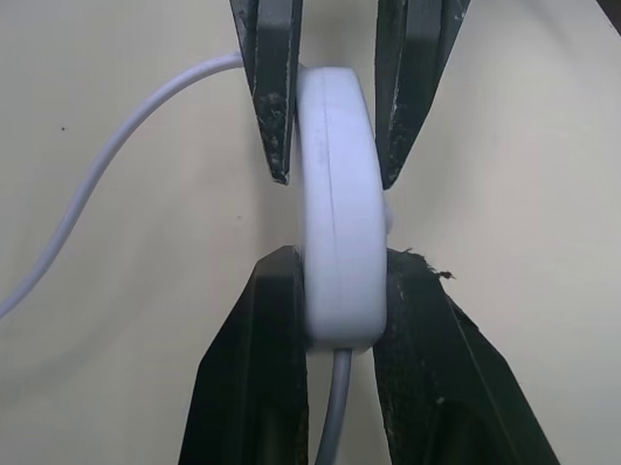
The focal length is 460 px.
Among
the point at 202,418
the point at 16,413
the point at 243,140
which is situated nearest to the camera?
the point at 202,418

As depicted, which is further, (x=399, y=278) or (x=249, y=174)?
(x=249, y=174)

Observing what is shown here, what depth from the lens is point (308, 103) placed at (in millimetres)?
82

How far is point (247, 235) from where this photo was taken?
0.18m

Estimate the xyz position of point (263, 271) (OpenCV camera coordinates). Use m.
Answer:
(-0.008, 0.007, 0.078)

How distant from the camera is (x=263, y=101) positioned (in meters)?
0.09

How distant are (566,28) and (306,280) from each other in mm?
213

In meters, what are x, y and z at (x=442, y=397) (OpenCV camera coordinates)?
(0.017, 0.022, 0.062)

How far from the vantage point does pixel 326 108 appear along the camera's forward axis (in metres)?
0.08

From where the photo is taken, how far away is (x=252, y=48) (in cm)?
8.7

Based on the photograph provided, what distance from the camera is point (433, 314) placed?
0.226ft

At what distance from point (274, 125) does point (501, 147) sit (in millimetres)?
128

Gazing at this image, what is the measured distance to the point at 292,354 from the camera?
0.07 m

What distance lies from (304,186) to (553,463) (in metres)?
0.05

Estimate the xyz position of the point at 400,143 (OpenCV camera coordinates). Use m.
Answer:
(0.018, -0.018, 0.090)

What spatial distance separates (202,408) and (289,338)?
15 millimetres

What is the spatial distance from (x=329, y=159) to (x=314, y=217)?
0.036 ft

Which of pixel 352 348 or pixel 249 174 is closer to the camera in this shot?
pixel 352 348

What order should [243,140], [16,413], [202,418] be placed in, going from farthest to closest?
[243,140]
[16,413]
[202,418]

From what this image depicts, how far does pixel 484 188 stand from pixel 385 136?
0.10 m

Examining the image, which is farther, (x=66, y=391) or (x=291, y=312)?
(x=66, y=391)

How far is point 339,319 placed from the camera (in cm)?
7.2

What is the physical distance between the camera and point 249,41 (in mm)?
87
